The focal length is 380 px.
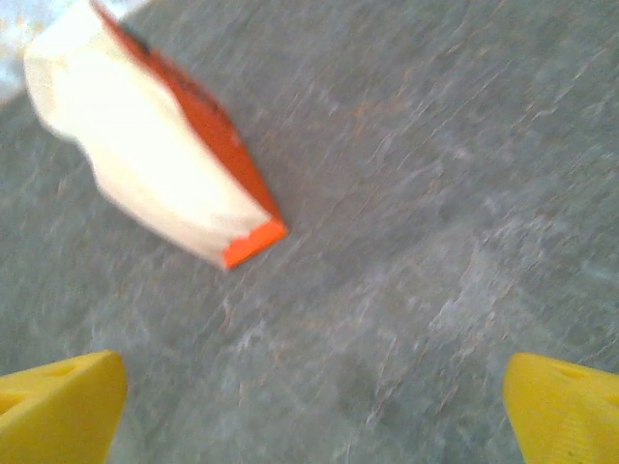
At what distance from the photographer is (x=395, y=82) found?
28.8cm

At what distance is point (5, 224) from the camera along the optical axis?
1.178ft

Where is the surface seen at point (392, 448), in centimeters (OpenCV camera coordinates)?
(4.5, 12.5, 21.4)

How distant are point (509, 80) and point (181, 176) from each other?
230 mm

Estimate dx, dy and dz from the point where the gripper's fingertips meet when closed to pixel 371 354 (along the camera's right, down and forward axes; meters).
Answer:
(0.036, 0.042, 0.139)

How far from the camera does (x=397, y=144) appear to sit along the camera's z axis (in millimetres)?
271

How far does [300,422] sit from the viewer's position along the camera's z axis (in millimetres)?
232

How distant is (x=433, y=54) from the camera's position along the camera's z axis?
0.286 m

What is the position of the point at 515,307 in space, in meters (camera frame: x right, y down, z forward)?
(0.118, 0.046, 0.219)

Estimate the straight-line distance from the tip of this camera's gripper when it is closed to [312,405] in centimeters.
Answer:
15.8

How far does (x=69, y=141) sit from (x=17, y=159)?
0.211 ft

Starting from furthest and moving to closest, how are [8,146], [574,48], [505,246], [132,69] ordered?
1. [8,146]
2. [574,48]
3. [505,246]
4. [132,69]

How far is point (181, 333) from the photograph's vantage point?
0.273m

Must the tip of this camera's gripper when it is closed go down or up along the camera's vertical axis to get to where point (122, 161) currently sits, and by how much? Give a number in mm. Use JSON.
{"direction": "up", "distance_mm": 72}

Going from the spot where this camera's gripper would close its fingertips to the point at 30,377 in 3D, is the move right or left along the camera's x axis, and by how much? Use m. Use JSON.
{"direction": "left", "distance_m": 0.057}

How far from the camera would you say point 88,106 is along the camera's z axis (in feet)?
0.682

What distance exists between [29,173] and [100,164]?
0.228 m

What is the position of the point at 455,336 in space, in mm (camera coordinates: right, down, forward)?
(84, 64, 223)

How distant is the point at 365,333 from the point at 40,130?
0.387m

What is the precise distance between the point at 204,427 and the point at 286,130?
0.223 metres

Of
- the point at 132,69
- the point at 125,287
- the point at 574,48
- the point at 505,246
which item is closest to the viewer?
the point at 132,69

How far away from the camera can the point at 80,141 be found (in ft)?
0.703

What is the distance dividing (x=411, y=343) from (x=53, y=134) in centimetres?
39.3

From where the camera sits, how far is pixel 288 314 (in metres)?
0.255

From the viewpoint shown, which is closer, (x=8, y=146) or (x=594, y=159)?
(x=594, y=159)

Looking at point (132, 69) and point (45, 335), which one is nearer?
point (132, 69)

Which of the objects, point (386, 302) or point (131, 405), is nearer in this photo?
point (386, 302)
